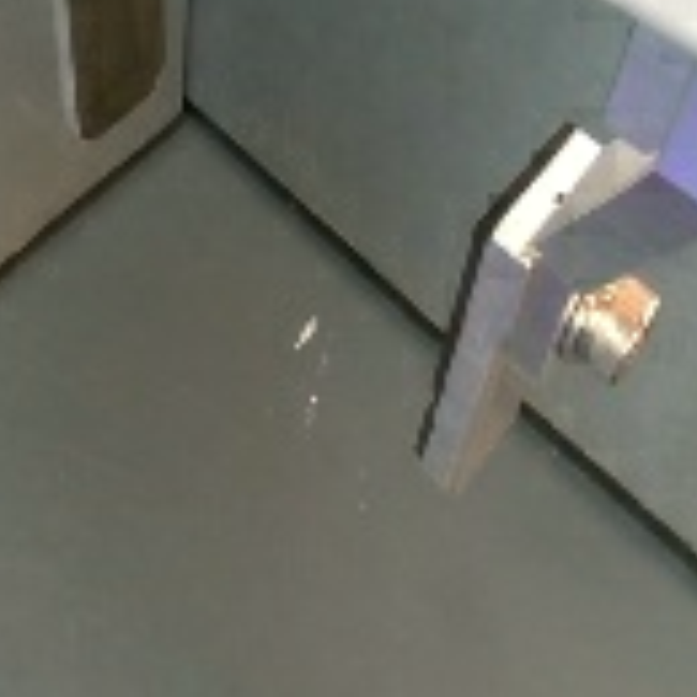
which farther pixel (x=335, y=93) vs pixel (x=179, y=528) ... pixel (x=335, y=93)
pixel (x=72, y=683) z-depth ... 285 mm
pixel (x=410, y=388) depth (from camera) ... 370 mm
